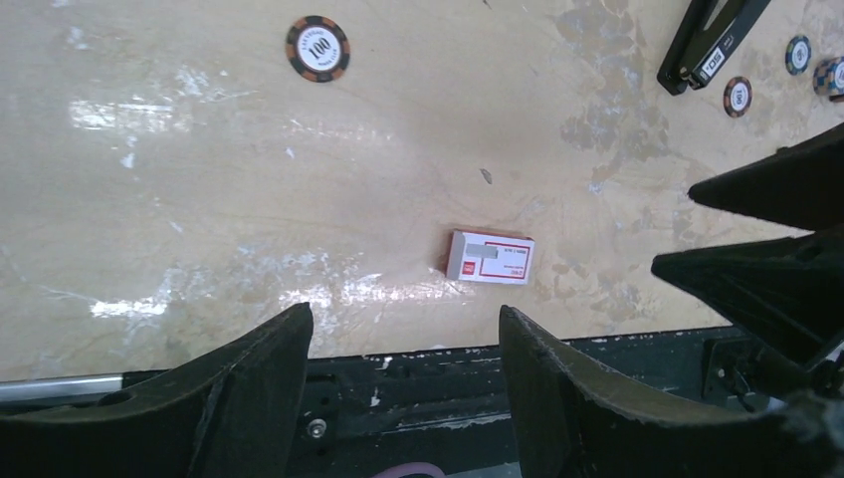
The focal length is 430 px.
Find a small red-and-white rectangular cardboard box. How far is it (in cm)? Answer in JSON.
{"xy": [491, 258], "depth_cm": 33.2}
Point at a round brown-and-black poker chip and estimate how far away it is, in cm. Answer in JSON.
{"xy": [317, 49], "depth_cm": 27.0}
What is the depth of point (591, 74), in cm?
35.7
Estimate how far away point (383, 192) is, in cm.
30.5
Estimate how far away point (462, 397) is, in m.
0.358
